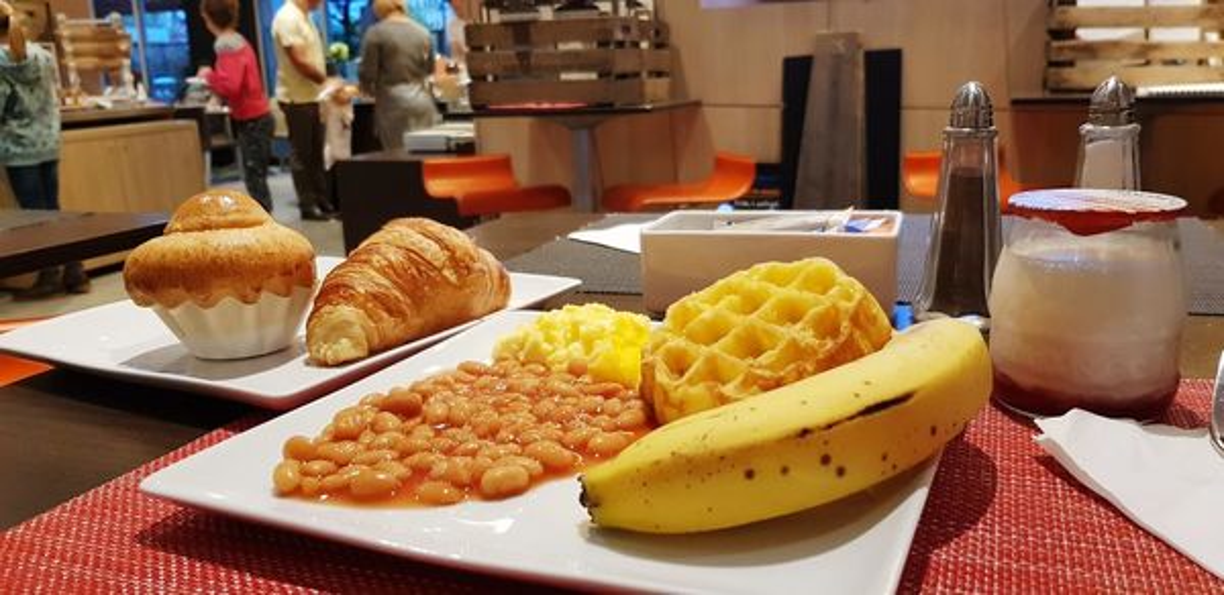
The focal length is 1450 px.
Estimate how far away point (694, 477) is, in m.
0.484
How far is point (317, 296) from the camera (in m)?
0.711
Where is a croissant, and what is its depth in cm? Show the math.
Pixel: (402, 290)
Edges: (307, 329), (492, 255)
Apparent span = sqrt((492 - 307)^2 + (329 - 255)^2) = 199 px
Real span ≈ 10.0 cm
Depth = focal length * real span / apparent span = 1450 * 10.0 / 199 = 72.9 cm
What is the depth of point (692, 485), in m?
0.483
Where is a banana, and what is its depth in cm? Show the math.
Pixel: (800, 439)
Edges: (592, 516), (988, 369)
Apparent span = sqrt((988 - 592)^2 + (516 - 369)^2) = 422 px
Real span ≈ 14.3 cm
Depth = focal length * real span / apparent span = 1450 * 14.3 / 422 = 49.1 cm
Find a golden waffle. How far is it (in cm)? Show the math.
Pixel: (757, 335)
Edges: (643, 375), (872, 296)
Apparent span = sqrt((872 - 643)^2 + (375 - 296)^2) = 242 px
Real span ≈ 9.6 cm
Depth = focal length * real span / apparent span = 1450 * 9.6 / 242 = 57.5 cm
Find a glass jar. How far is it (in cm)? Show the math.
Pixel: (1088, 304)
Edges: (1076, 406), (1104, 190)
Apparent span = sqrt((1104 - 1076)^2 + (406 - 190)^2) = 218 px
Real span ≈ 8.6 cm
Depth = focal length * real span / apparent span = 1450 * 8.6 / 218 = 57.2 cm
